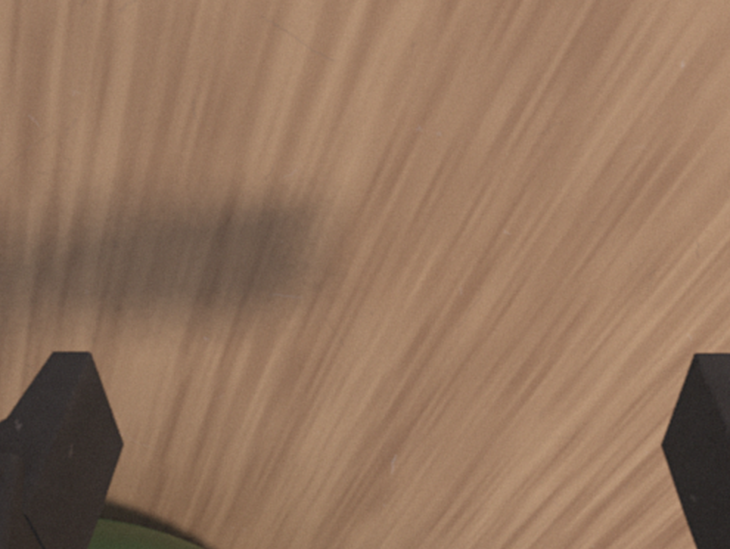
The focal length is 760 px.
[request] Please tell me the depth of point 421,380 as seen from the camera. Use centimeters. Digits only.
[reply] 20
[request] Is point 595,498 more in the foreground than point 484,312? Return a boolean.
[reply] False
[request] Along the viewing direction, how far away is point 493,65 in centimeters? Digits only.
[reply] 15
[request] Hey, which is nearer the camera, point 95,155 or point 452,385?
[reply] point 95,155
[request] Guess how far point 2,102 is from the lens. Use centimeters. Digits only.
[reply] 16
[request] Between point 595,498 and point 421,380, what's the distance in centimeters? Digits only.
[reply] 8
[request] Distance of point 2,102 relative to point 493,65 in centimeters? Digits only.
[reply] 10
